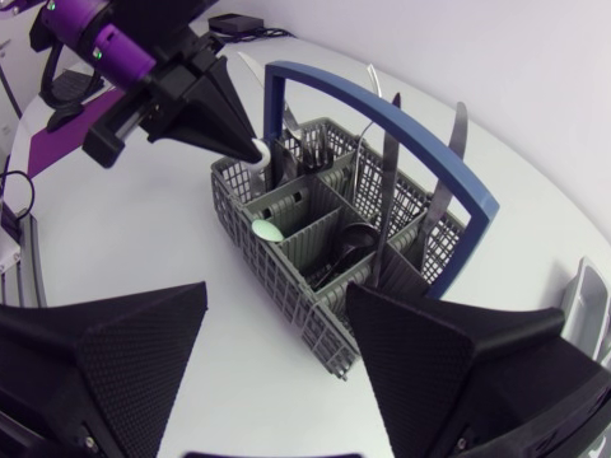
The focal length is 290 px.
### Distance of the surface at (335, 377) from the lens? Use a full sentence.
The distance from the camera to the surface at (335, 377) is 26.5 cm.

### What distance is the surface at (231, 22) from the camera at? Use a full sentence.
The camera sees the surface at (231, 22) at a depth of 83.3 cm.

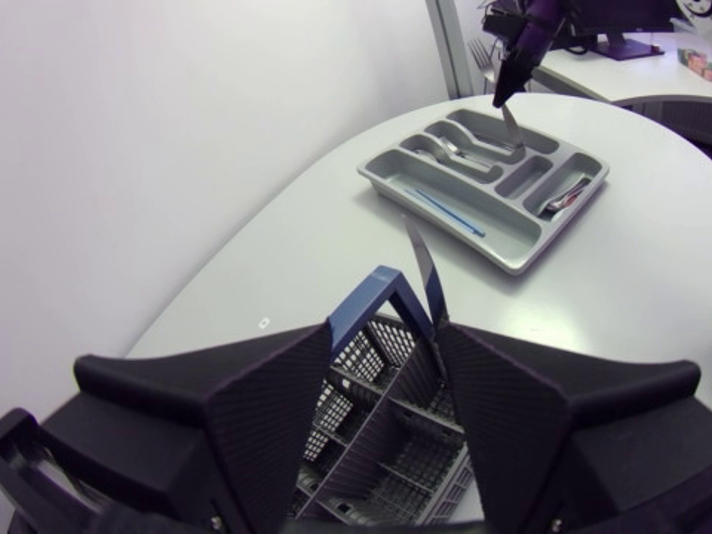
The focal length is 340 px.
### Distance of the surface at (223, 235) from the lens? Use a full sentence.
The distance from the camera to the surface at (223, 235) is 71.0 cm.

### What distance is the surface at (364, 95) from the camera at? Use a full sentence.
The camera sees the surface at (364, 95) at a depth of 87.2 cm.

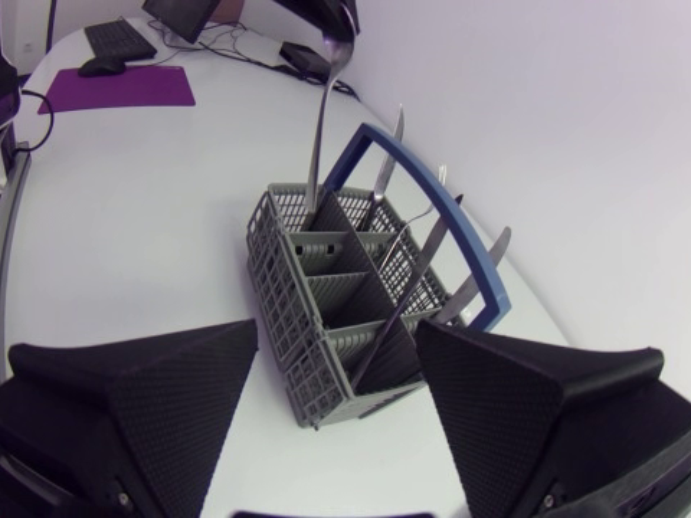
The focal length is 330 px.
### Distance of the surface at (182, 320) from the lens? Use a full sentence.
The distance from the camera to the surface at (182, 320) is 30.3 cm.

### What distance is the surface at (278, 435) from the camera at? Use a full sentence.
The camera sees the surface at (278, 435) at a depth of 27.1 cm.

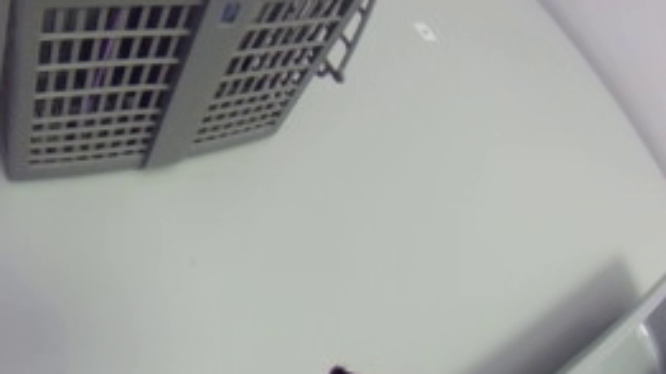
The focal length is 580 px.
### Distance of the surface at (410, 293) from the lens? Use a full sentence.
The distance from the camera to the surface at (410, 293) is 30.4 cm.

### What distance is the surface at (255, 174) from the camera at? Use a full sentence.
The camera sees the surface at (255, 174) at a depth of 29.6 cm.

